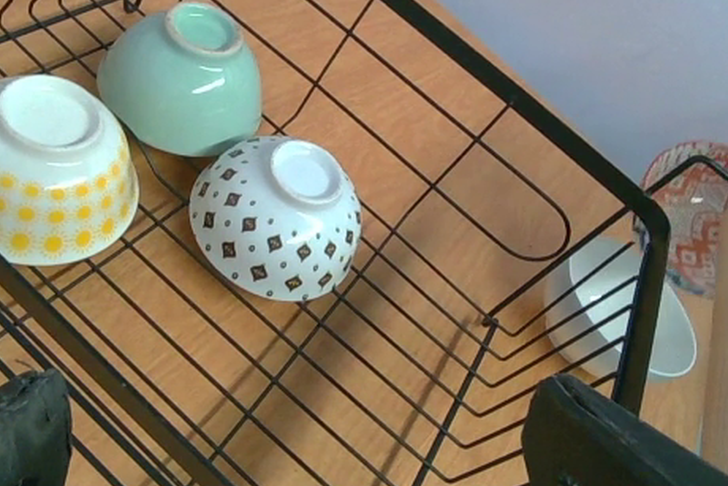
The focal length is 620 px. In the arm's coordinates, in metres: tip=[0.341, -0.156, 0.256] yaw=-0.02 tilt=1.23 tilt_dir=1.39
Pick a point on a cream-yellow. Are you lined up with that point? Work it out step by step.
Cream-yellow: at (29, 165)
Going straight down, the gripper lands: below the picture
Gap right in the picture ≈ -0.074 m
Gap up in the picture ≈ 0.176 m
Picture right, in the arm's axes = (cos(yaw), sin(yaw)) = (cos(-0.02), sin(-0.02)) = (1.000, -0.020)
Picture up, in the arm's axes = (-sin(yaw), cos(yaw)) = (0.020, 1.000)
Move = gap right * picture right + gap up * picture up = -0.074 * (1.000, -0.020) + 0.176 * (0.020, 1.000) = (-0.070, 0.177) m
New position = tip + move = (0.341, -0.156) + (-0.070, 0.177) = (0.271, 0.021) m
Length of the move = sqrt((-0.070)^2 + 0.177^2) = 0.190 m
Lined up (within 0.02 m)? 0.190 >= 0.02, so no
